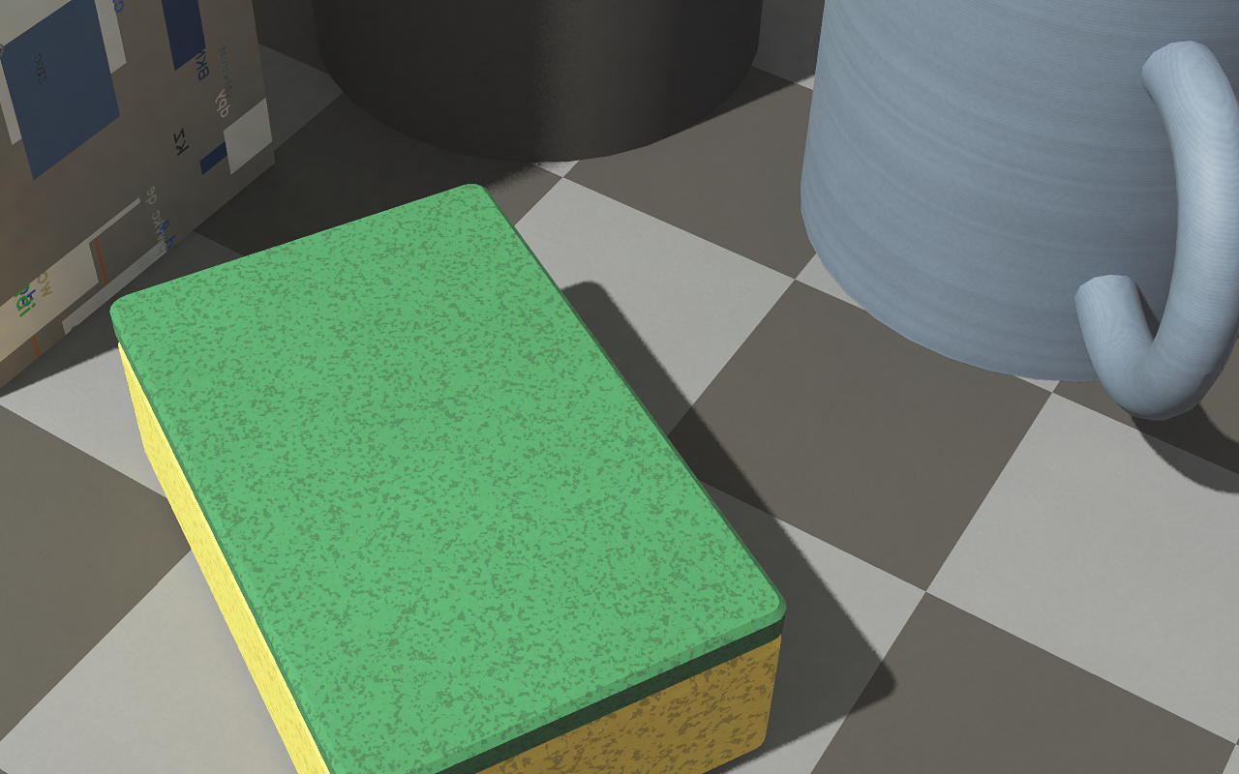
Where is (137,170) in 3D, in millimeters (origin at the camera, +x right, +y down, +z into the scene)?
(-78, -35, 299)

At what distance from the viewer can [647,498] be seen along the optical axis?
0.240m

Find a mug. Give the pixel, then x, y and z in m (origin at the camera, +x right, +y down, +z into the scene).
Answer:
[1036,185], at (0.062, -0.030, 0.273)

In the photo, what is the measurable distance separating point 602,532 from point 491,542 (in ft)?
0.047

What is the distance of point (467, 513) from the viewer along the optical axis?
238mm

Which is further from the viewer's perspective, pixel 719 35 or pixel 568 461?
pixel 719 35

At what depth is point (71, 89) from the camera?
27.7 cm

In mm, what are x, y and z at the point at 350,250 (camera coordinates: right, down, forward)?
(-40, -20, 270)

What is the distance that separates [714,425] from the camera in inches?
11.52

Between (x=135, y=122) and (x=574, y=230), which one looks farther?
(x=574, y=230)

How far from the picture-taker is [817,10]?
0.368 meters

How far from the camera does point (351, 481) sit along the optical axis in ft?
0.790

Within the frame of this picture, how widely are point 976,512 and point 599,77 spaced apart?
10.2 centimetres

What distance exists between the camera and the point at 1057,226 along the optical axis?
0.910 feet

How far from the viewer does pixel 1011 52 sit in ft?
0.849

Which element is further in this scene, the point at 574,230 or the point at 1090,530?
the point at 574,230

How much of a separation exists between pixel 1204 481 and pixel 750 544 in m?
0.073

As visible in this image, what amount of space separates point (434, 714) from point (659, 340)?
10.4 centimetres
